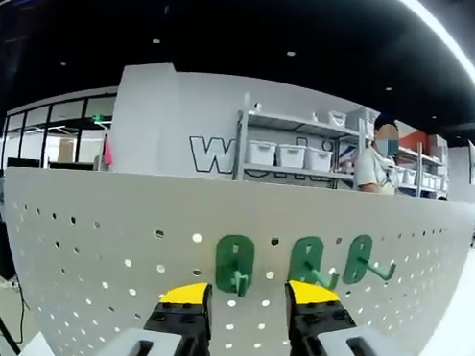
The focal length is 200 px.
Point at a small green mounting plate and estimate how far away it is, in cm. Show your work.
Pixel: (235, 256)
Endpoints: (215, 263), (253, 264)
Size in the image = sqrt((253 - 215)^2 + (264 - 263)^2) = 38 px
Physical size: about 2.5 cm
Depth = focal length * physical size / size in the image = 200 * 2.5 / 38 = 13.2 cm
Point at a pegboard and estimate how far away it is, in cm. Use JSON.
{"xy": [103, 242], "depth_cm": 11.8}
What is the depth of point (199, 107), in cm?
253.0
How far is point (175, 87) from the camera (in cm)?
244.3
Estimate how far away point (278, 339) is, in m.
0.141
